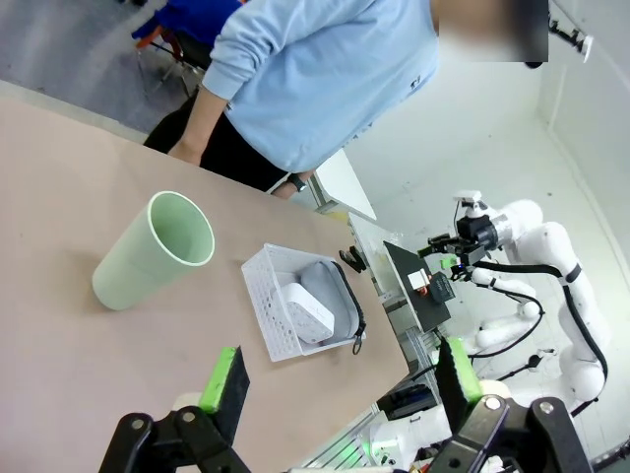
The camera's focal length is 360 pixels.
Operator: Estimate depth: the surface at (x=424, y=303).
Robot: 2.067m
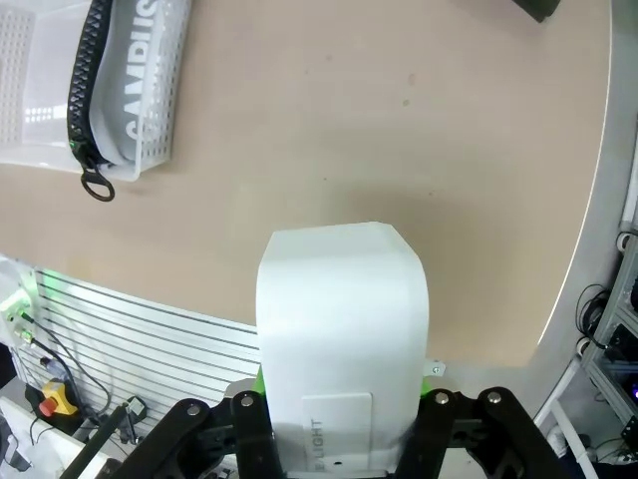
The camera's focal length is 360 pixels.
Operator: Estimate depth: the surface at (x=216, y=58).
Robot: 0.315m
